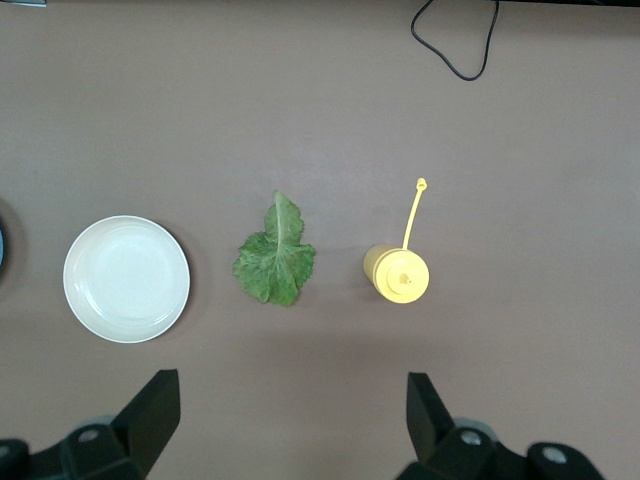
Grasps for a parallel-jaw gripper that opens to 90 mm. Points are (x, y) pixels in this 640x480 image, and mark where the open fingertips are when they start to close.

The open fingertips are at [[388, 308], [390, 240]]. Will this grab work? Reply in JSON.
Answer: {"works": true}

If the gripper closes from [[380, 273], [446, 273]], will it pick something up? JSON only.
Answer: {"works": false, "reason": "finger_hits_object"}

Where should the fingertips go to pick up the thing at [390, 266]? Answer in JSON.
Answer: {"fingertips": [[377, 300], [416, 246]]}

